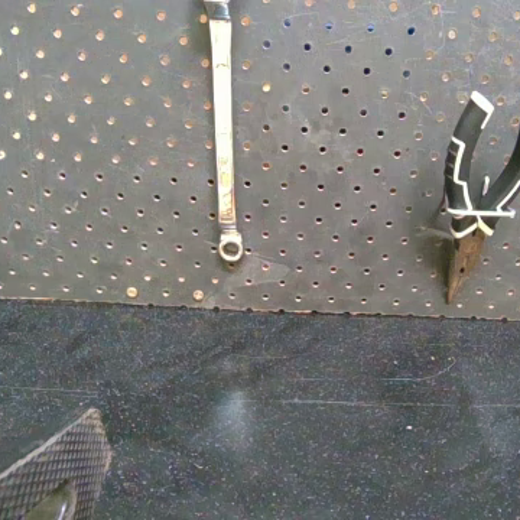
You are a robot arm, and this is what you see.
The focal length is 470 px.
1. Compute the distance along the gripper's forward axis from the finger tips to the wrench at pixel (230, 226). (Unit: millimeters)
249
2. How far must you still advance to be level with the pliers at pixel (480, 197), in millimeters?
258
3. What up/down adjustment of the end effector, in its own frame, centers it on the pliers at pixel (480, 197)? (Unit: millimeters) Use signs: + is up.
-35
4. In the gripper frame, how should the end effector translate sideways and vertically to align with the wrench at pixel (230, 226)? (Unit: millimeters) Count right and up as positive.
[-84, -58]
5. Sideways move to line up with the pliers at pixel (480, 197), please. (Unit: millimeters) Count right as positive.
98
